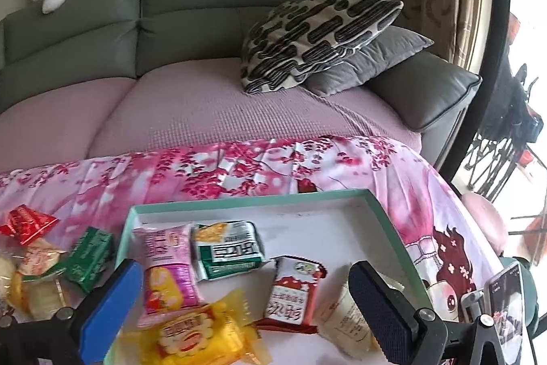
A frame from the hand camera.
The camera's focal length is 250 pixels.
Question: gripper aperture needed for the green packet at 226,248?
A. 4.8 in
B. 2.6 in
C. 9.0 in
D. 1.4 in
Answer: B. 2.6 in

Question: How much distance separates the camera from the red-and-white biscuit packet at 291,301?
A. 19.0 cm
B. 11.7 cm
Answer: A. 19.0 cm

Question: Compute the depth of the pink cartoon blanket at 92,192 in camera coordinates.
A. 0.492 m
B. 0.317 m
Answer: B. 0.317 m

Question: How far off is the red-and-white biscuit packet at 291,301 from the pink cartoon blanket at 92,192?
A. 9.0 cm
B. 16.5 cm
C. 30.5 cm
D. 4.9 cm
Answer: C. 30.5 cm

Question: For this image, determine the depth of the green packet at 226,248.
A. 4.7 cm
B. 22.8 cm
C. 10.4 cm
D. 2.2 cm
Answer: B. 22.8 cm

